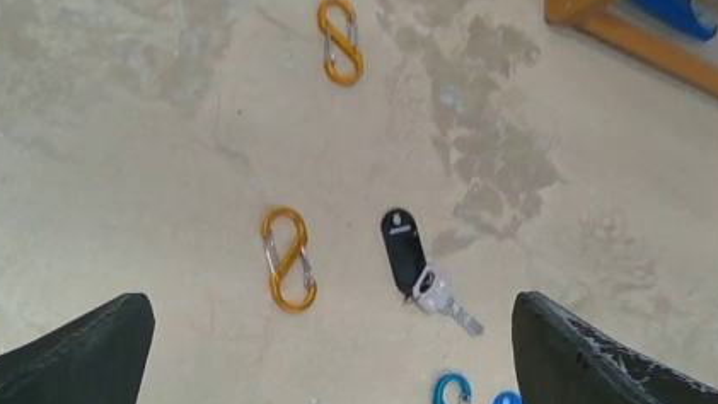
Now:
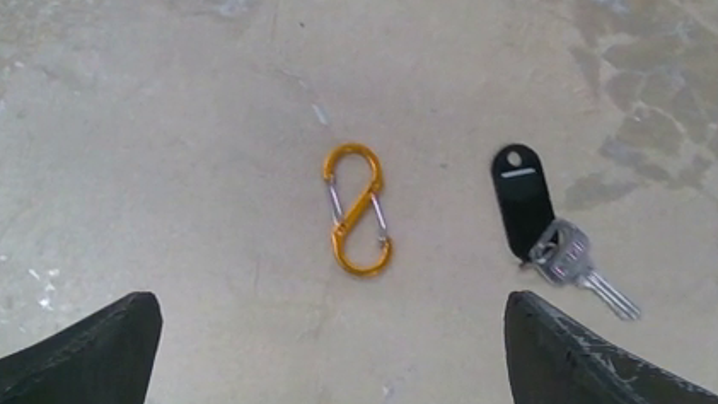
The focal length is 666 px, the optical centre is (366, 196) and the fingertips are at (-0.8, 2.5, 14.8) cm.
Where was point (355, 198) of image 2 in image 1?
[287, 251]
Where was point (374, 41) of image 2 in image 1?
[294, 127]
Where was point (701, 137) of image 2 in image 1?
[516, 203]
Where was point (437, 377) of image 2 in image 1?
[351, 387]
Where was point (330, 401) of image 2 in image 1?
out of view
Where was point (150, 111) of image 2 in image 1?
[119, 179]
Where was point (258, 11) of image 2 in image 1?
[204, 98]
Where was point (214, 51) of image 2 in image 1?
[170, 130]
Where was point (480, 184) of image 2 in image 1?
[374, 239]
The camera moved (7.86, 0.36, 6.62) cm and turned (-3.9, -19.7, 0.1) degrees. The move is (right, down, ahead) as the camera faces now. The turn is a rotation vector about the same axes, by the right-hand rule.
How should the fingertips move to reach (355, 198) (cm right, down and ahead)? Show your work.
Same point in image 1: (287, 251)
Lens distortion: small
Without the rotation = (287, 251) rotated by (3.9, 19.7, -0.1) degrees = (519, 206)
Disparity in x = 519 − 355 = 164 px
Pixels from centre = 519 − 366 = 153 px
Depth = (focal length × move right − pixels from centre × move ahead) ÷ disparity = (666 × 7.86 − 153 × 6.62) ÷ 164 = (5234.76 − 1012.86) ÷ 164 = 4221.9 ÷ 164 = 25.7 cm
Right of the camera = (x − centre x) × depth ÷ focal length = (355 − 366) × 25.7 ÷ 666 = -0.4 cm
Down from the camera = (y − centre y) × depth ÷ focal length = (198 − 196) × 25.7 ÷ 666 = 0.1 cm
Offset = (right, down, depth) − fingertips = (-0.4, 0.1, 25.7) − (-0.8, 2.5, 14.8) = (0.4, -2.4, 10.9) cm
Between the fingers? no
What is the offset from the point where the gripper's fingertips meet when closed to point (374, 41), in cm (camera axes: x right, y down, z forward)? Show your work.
Same point in image 1: (294, 127)
Lens distortion: small
Without the rotation = (294, 127) rotated by (3.9, 19.7, -0.1) degrees = (527, 78)
Disparity in x = 527 − 374 = 153 px
Pixels from centre = 527 − 366 = 161 px
Depth = (focal length × move right − pixels from centre × move ahead) ÷ disparity = (666 × 7.86 − 161 × 6.62) ÷ 153 = (5234.76 − 1065.82) ÷ 153 = 4168.94 ÷ 153 = 27.2 cm
Right of the camera = (x − centre x) × depth ÷ focal length = (374 − 366) × 27.2 ÷ 666 = 0.3 cm
Down from the camera = (y − centre y) × depth ÷ focal length = (41 − 196) × 27.2 ÷ 666 = -6.3 cm
Offset = (right, down, depth) − fingertips = (0.3, -6.3, 27.2) − (-0.8, 2.5, 14.8) = (1.1, -8.8, 12.4) cm
Between the fingers? no
